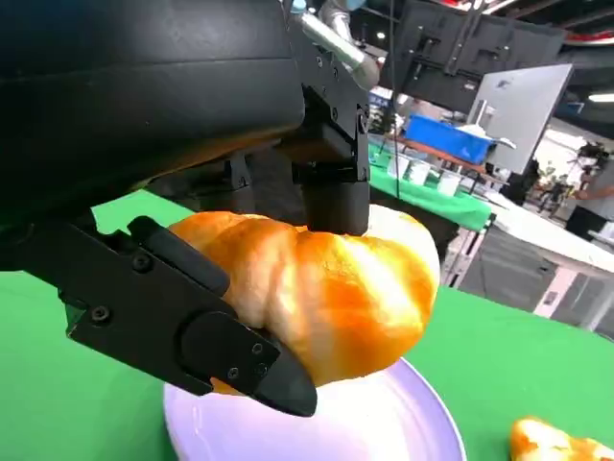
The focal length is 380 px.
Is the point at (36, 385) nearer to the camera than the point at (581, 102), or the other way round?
point at (36, 385)
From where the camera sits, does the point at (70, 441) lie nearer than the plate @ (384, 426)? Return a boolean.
true
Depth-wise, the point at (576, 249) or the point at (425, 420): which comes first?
point at (425, 420)
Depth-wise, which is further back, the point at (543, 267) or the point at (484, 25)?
point at (543, 267)
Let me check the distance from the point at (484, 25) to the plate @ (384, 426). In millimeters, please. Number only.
2495
